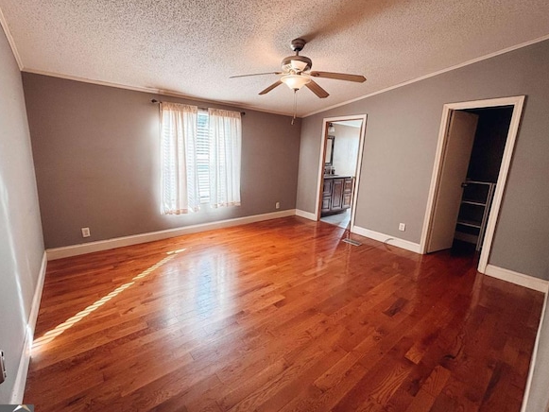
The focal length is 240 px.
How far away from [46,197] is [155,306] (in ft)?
6.30

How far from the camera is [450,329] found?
2.00 m

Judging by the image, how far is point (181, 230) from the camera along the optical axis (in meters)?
3.84

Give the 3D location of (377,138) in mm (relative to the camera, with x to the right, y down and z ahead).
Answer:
(1634, -1081, 3875)

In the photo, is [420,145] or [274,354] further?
[420,145]

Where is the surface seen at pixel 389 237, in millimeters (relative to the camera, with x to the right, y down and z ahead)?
(1808, 492, 3876)

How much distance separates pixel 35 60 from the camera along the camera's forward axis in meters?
2.23

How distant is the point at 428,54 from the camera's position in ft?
8.73

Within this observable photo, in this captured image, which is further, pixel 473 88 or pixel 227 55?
pixel 473 88

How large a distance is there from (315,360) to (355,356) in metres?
0.29

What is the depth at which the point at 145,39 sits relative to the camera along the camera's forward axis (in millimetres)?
2001

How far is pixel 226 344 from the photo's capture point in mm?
1729

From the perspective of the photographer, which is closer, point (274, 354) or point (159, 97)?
point (274, 354)

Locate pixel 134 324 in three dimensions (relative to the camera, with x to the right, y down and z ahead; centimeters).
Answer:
(-108, 91, 186)

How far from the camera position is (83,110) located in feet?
8.98

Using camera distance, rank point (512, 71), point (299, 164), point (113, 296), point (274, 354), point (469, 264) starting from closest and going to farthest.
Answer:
point (274, 354) < point (113, 296) < point (512, 71) < point (469, 264) < point (299, 164)

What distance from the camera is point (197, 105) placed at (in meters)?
3.63

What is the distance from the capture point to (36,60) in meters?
2.21

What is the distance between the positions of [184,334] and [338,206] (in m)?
4.58

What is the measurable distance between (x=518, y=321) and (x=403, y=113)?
273cm

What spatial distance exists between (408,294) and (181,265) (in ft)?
8.13

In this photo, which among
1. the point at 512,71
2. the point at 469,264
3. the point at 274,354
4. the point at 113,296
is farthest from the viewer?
the point at 469,264

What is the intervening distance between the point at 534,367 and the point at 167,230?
3903mm
